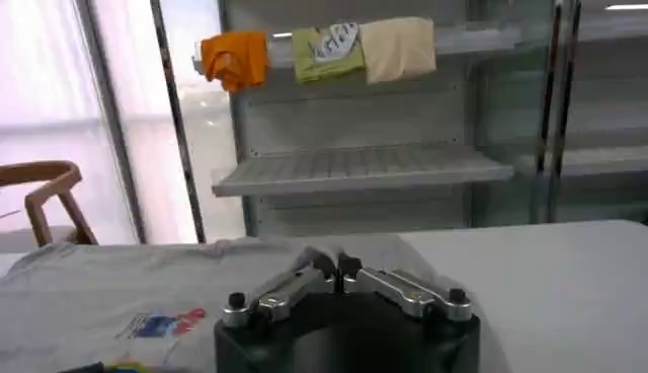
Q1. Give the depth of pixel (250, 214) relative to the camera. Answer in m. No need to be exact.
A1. 1.42 m.

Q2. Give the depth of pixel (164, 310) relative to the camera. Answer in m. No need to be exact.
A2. 0.35 m.

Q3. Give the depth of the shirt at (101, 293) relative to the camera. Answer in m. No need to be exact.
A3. 0.39 m.

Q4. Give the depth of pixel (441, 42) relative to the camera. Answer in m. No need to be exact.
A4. 0.90 m.

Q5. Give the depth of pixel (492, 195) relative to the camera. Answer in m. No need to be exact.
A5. 1.20 m.

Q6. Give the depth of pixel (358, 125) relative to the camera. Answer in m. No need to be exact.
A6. 1.33 m.

